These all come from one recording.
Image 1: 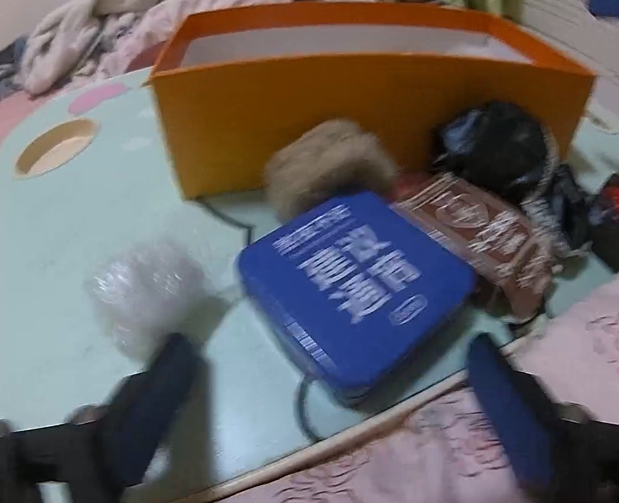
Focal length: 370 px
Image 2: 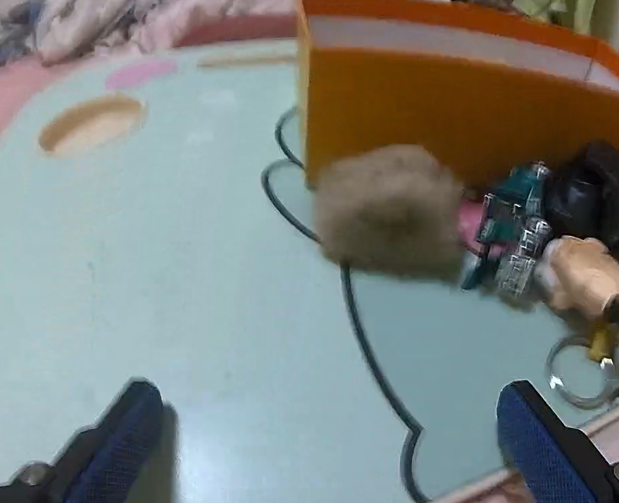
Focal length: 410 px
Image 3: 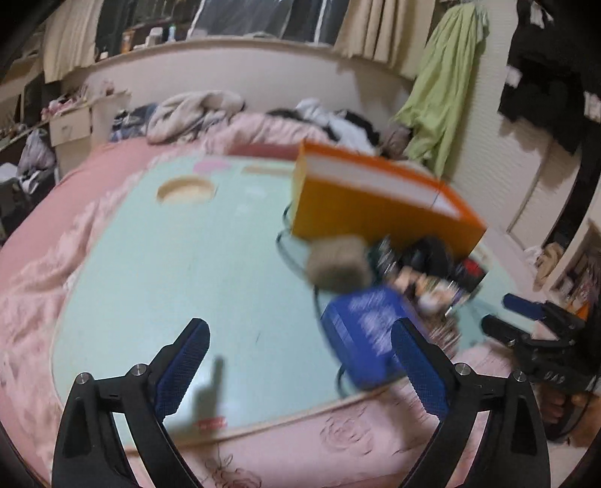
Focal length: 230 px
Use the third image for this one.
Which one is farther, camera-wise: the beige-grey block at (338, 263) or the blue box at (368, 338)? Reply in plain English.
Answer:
It would be the beige-grey block.
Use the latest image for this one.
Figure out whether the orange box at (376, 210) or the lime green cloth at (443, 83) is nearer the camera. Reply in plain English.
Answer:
Should be the orange box.
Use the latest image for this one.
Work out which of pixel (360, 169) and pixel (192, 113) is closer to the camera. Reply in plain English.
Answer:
Should be pixel (360, 169).
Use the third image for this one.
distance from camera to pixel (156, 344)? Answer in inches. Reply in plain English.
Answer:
The camera is 4.7 inches from pixel (156, 344).
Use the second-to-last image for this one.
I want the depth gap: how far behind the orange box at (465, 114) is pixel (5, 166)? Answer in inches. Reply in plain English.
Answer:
1.8 inches more distance.
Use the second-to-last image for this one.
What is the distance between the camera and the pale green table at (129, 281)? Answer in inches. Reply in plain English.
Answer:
Roughly 5.9 inches.
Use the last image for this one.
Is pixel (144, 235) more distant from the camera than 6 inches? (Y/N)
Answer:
Y
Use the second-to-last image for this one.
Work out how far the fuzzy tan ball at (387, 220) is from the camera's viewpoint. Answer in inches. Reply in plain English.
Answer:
5.1 inches.
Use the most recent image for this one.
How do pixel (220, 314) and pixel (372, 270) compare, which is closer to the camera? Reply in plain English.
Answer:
Pretty sure it's pixel (220, 314).
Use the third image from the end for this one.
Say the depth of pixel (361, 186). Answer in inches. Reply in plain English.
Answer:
It's about 5.7 inches away.
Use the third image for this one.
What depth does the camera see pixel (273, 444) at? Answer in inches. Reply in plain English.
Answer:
I'd say 3.5 inches.
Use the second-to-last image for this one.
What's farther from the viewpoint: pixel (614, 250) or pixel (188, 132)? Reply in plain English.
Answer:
My answer is pixel (188, 132).
